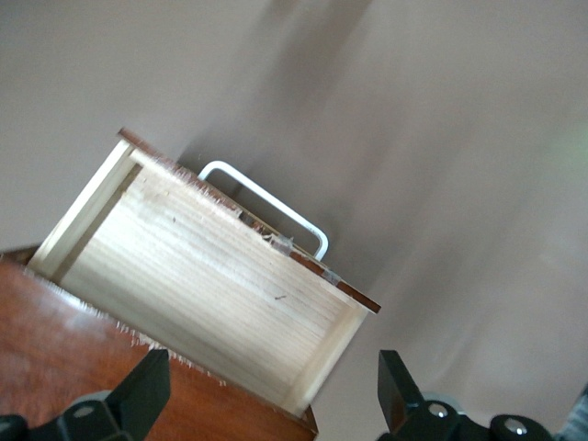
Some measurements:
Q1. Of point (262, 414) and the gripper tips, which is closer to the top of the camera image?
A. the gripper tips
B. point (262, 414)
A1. A

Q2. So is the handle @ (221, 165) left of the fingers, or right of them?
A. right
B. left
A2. B

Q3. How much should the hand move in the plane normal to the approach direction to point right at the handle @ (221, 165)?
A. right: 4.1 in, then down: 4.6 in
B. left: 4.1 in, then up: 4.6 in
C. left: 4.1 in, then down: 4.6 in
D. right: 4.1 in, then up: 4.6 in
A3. B

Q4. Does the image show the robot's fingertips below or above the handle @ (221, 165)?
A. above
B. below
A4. B

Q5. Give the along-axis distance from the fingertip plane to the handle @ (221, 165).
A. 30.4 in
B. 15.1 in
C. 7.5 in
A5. B

